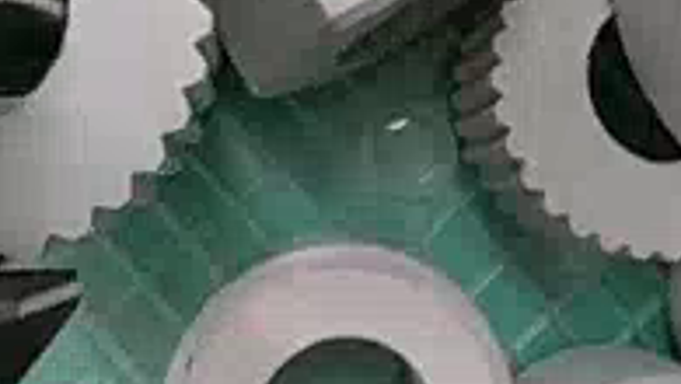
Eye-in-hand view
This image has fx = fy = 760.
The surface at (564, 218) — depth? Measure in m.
0.217 m
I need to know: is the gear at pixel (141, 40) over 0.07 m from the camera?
yes
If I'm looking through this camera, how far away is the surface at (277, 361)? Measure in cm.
20.6 cm
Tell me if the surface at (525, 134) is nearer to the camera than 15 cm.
no
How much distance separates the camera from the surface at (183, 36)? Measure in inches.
5.7 in
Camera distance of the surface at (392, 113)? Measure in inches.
10.5 in
